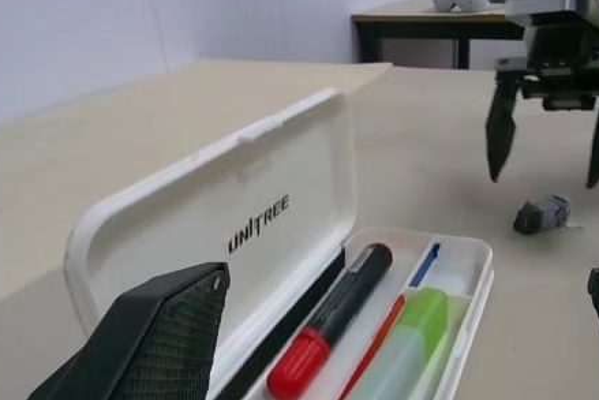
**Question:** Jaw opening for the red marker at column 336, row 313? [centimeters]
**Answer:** About 1.7 cm, judging by the image.

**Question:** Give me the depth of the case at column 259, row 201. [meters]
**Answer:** 0.243 m from the camera.

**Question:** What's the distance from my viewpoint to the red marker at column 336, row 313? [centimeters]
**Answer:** Somewhere near 26.2 cm.

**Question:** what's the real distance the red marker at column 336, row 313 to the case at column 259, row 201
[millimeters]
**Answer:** Best guess: 65 mm.

